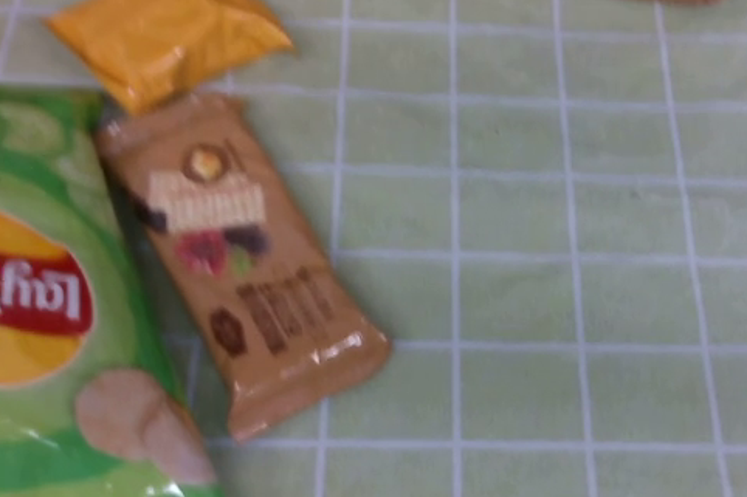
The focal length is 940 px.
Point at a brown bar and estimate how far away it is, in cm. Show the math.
Position in the image: (236, 263)
Endpoints: (174, 281), (306, 220)
Size in pixels = √((306 − 174)² + (281 − 220)²) = 145 px
Physical size ≈ 5.3 cm
Depth = focal length × physical size / size in pixels = 940 × 5.3 / 145 = 34.4 cm
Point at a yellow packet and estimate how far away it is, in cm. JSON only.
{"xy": [168, 25], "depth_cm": 38.3}
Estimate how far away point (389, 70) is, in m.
0.411
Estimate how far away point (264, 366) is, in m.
0.324
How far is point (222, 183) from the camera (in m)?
0.358
